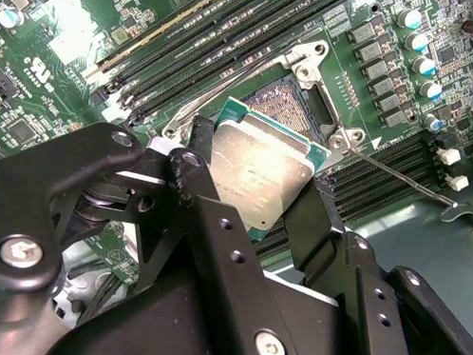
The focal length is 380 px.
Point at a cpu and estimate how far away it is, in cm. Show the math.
Position in the image: (261, 173)
Edge pixels: (216, 120), (295, 198)
Size in pixels = √((295 − 216)² + (198 − 120)²) = 111 px
True size ≈ 4.4 cm
Distance from the camera = focal length × true size ÷ size in pixels = 380 × 4.4 ÷ 111 = 15.1 cm
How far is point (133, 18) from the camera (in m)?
0.188
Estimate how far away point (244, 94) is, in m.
0.206
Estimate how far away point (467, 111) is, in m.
0.214
